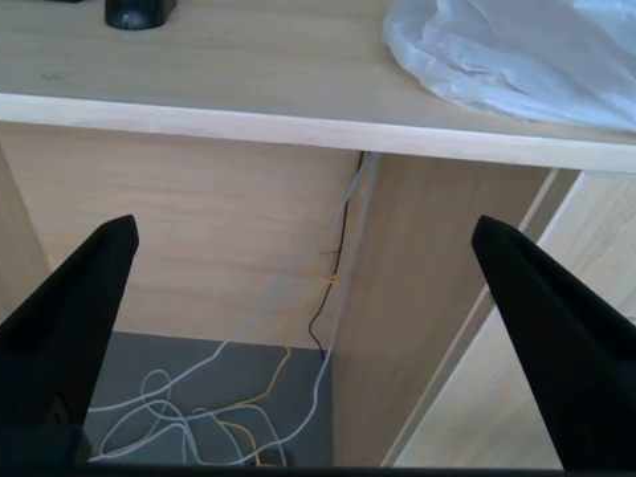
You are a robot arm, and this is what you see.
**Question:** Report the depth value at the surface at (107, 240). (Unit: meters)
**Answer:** Roughly 0.106m

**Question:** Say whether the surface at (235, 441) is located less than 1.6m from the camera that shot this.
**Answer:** Yes

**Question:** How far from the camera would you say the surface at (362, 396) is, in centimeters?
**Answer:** Roughly 75.0cm

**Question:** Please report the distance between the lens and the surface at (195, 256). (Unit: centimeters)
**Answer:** Roughly 92.5cm

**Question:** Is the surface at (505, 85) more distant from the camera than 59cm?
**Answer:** No

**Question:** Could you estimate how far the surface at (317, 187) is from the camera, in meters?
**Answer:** Roughly 0.811m

